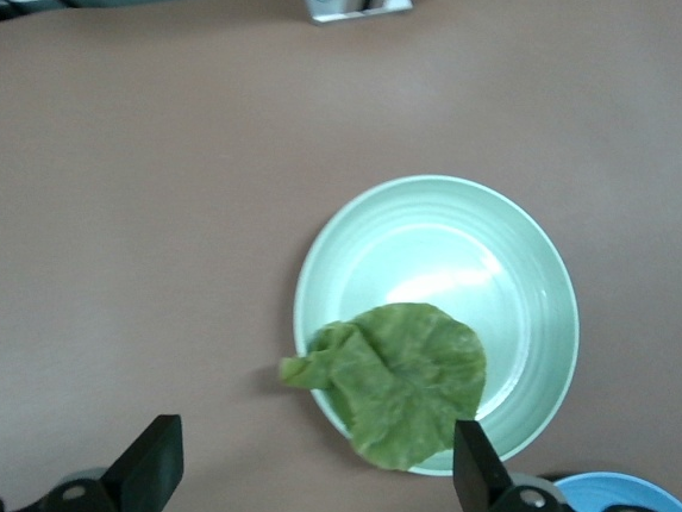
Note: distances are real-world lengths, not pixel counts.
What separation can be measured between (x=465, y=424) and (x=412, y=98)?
0.283m

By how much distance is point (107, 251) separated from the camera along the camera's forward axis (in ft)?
0.994

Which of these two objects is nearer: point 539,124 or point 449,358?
point 449,358

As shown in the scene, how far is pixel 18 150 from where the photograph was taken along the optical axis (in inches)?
12.09

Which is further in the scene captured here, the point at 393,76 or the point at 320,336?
the point at 393,76

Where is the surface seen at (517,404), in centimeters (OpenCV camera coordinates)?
(12.3, 10.3, 31.6)

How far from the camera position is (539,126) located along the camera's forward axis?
14.80 inches

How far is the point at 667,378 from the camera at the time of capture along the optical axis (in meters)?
0.349

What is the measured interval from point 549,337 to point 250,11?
12.98 inches

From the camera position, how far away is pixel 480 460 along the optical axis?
0.120 metres

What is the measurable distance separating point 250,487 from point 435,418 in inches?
4.97

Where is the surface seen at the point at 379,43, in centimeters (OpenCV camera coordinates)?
(3.0, -16.8, 36.7)

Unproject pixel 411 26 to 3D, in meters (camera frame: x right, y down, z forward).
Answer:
(0.057, -0.185, 0.375)

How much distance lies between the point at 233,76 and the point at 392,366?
0.236 metres

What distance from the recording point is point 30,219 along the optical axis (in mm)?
300

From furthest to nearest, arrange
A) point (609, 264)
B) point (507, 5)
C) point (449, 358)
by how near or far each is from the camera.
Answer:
1. point (507, 5)
2. point (609, 264)
3. point (449, 358)

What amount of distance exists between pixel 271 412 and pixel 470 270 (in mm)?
171

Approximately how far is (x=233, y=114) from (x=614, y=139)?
31.3 cm

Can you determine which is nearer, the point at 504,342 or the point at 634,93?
the point at 504,342

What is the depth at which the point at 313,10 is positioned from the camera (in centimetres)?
36.2

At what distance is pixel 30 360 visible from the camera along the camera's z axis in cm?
28.3

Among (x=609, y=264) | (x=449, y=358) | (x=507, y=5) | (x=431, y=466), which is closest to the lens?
(x=431, y=466)

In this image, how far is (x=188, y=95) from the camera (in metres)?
0.333
